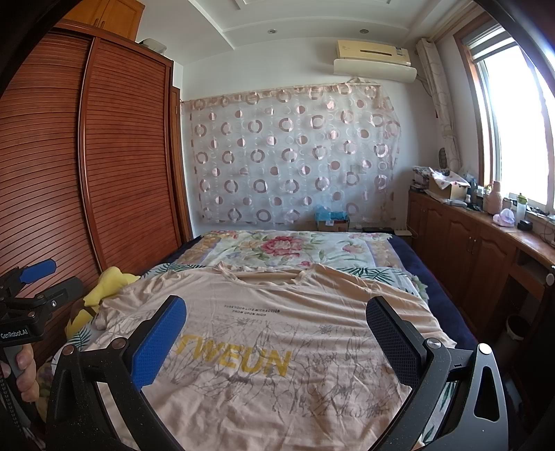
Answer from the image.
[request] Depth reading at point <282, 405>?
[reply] 7.1 inches
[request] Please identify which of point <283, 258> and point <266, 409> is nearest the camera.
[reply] point <266, 409>
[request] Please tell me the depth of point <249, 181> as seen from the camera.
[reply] 82.3 inches
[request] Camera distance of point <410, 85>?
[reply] 58.0 inches
